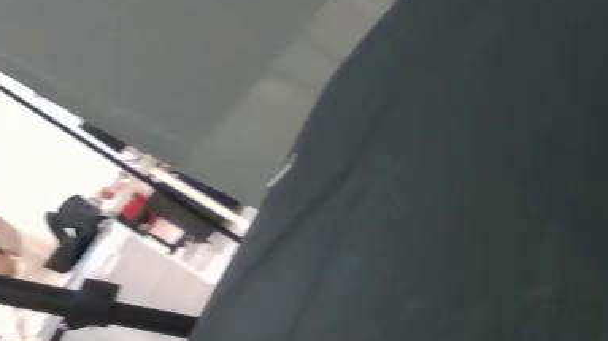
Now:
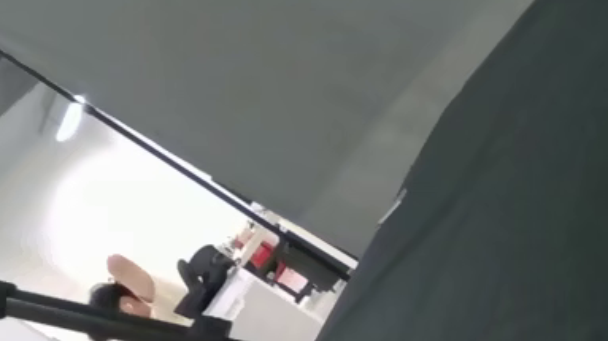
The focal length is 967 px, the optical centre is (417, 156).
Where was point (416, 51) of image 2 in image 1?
[300, 6]
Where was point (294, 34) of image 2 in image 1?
out of view
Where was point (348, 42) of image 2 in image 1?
out of view
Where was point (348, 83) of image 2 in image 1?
[230, 36]
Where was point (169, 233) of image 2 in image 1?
[34, 183]
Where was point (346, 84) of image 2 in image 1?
[228, 38]
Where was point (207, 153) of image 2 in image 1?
[80, 104]
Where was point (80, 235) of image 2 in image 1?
out of view
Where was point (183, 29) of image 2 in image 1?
out of view
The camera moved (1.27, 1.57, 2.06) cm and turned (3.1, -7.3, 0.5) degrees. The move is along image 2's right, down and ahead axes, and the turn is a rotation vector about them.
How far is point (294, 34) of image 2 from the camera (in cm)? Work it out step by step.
In image 1: out of view, so can't triangulate
Depth ~ 190.6 cm
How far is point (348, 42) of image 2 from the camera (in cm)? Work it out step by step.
In image 1: out of view, so can't triangulate
Depth ~ 188.6 cm
